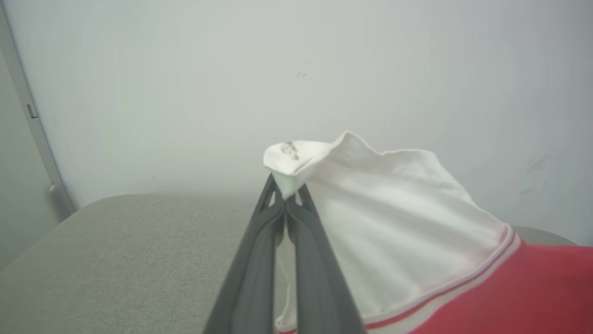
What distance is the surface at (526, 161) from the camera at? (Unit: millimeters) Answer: I'd say 638 mm.
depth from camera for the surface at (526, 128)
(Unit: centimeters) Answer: Roughly 59.5 cm.
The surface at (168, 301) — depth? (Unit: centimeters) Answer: The surface at (168, 301) sits about 27.1 cm away.
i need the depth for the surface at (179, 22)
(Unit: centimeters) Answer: The depth is 48.1 cm.
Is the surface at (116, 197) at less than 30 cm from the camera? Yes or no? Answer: no
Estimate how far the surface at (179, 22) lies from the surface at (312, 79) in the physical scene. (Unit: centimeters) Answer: approx 31.2 cm
